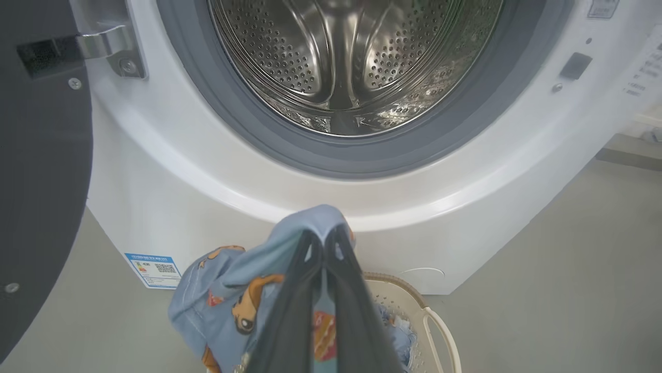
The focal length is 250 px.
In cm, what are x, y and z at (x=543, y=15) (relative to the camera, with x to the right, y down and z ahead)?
(17.4, -13.3, 19.8)

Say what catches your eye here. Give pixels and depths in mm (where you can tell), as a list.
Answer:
- washing machine door (36, 155)
- light blue garment (222, 290)
- open steel drum (341, 57): 497 mm

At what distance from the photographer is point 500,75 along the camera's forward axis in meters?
0.236

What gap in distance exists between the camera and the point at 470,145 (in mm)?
286

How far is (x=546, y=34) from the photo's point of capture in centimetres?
20.5

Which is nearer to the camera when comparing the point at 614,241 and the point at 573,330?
the point at 573,330

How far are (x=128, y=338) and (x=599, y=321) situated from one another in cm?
93.3

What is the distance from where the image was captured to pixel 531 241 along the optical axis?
685mm

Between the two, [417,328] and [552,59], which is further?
[417,328]

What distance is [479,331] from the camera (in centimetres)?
48.4

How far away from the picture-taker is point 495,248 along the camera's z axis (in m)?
0.416

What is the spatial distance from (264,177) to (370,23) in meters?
0.364

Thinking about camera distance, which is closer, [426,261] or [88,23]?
[88,23]

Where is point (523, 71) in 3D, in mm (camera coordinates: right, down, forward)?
(175, -98, 225)

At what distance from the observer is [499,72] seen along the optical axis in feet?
0.776

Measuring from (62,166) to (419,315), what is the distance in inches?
16.94

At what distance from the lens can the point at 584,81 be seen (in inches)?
9.25

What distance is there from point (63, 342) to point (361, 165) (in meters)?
0.520
